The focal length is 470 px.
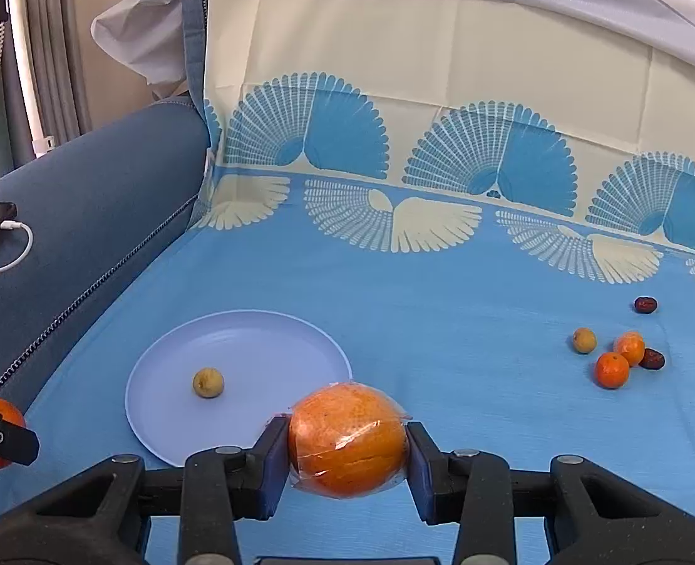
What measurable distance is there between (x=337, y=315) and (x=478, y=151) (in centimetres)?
36.4

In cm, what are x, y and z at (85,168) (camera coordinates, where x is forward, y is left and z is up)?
(50.4, 32.2, 14.7)

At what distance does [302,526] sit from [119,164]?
48.9 cm

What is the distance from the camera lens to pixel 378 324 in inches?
19.68

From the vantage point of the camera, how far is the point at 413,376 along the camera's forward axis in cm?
43.5

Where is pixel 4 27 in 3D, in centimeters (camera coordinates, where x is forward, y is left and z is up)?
(58.3, 61.8, 48.1)

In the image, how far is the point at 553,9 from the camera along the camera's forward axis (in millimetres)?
570

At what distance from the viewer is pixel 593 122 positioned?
0.629 meters

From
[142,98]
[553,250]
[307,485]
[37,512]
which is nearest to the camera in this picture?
[37,512]

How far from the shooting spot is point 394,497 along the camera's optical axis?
321mm

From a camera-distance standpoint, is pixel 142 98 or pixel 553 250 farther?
pixel 142 98

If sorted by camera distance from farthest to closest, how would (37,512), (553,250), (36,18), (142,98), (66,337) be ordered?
(142,98)
(36,18)
(553,250)
(66,337)
(37,512)

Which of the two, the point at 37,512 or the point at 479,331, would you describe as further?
the point at 479,331

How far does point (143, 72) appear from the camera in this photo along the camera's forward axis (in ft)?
2.440

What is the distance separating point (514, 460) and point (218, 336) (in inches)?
11.96

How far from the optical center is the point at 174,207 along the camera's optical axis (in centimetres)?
65.0

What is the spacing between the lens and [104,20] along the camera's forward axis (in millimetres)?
644

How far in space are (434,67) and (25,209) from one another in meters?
0.582

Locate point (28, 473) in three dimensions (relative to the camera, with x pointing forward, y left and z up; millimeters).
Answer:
(304, 271, -155)

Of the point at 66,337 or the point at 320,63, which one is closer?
the point at 66,337

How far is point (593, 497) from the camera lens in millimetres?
76

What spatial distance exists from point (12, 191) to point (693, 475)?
74.5 cm

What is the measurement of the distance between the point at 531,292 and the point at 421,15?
0.439 metres
